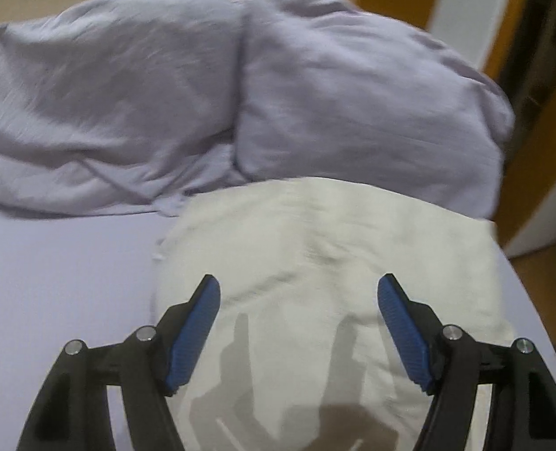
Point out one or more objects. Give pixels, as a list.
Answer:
- cream quilted jacket (323, 241)
- lilac bed sheet (48, 277)

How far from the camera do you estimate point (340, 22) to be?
0.979ft

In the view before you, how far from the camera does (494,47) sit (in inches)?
14.43

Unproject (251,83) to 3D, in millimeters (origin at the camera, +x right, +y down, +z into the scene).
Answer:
(-40, -197, 345)

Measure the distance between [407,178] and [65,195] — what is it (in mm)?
537

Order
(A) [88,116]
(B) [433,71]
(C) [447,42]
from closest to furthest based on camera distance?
(A) [88,116], (B) [433,71], (C) [447,42]

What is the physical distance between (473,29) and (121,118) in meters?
0.688

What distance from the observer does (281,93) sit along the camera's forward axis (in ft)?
1.093

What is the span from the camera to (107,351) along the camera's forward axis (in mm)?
68

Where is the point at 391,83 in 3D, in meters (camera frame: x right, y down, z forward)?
(0.153, -0.195, 0.313)

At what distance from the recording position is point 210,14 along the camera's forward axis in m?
0.273

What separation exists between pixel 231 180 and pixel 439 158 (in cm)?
33.9

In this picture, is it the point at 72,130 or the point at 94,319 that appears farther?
the point at 72,130

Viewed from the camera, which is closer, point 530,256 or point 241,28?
point 241,28

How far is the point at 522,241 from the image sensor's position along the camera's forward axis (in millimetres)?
1166

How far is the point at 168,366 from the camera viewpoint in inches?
2.64

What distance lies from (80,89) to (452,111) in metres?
0.554

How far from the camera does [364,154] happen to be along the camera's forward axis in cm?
36.5
